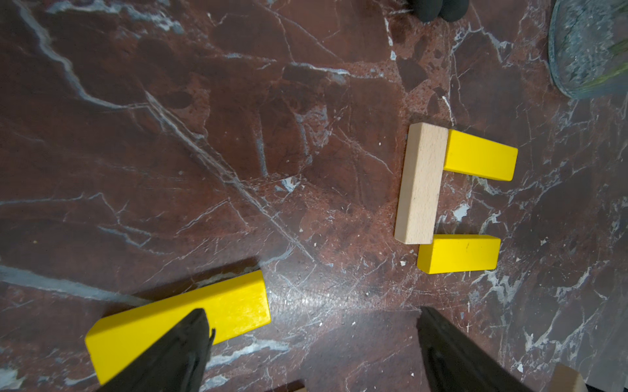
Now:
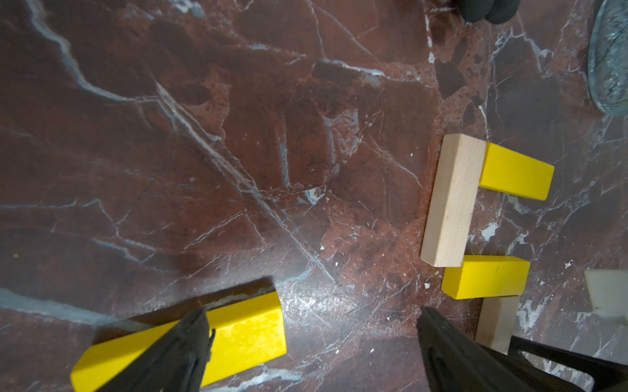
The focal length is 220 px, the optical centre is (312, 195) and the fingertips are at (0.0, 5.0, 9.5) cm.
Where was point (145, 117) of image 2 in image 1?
[137, 121]
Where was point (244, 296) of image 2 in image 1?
[232, 274]
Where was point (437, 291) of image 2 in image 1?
[413, 268]
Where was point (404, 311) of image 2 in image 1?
[382, 287]
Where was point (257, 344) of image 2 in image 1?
[244, 313]
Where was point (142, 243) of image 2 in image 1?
[140, 229]
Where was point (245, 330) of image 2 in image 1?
[232, 301]
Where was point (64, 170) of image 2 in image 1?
[72, 169]
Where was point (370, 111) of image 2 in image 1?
[338, 106]
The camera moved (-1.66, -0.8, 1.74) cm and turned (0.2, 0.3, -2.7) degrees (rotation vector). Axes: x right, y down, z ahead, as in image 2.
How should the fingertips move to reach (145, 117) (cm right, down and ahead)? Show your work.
Match in image 1: (137, 121)
Lens distortion: small
Without the rotation = (137, 121) rotated by (-0.2, -0.3, 2.7) degrees = (139, 113)
Disparity in x = 139 − 145 = -6 px, too small to triangulate
Estimated depth ≈ 10.1 cm
Right of the camera ≈ -7.7 cm
Down from the camera ≈ -3.3 cm
From the fingertips = (right, down, depth) − fingertips = (-7.7, -3.3, 10.1) − (0.0, 5.0, 9.5) = (-7.7, -8.3, 0.6) cm
Between the fingers? no
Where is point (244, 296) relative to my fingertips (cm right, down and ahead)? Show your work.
Match in image 1: (232, 274)
Lens distortion: small
Without the rotation = (232, 274) rotated by (-0.2, -0.3, 2.7) degrees = (227, 271)
Disparity in y = 271 − 296 = -25 px
Pixels from centre = 271 − 195 = 76 px
Depth = (focal length × move down − pixels from centre × move ahead) / disparity = (220 × (-0.8) − 76 × 1.74) / (-25) = (-176 − 132.24) / (-25) = -308.24 / (-25) = 12.3 cm
Right of the camera ≈ -3.8 cm
Down from the camera ≈ 5.3 cm
From the fingertips = (right, down, depth) − fingertips = (-3.8, 5.3, 12.3) − (0.0, 5.0, 9.5) = (-3.8, 0.3, 2.8) cm
Between the fingers? no
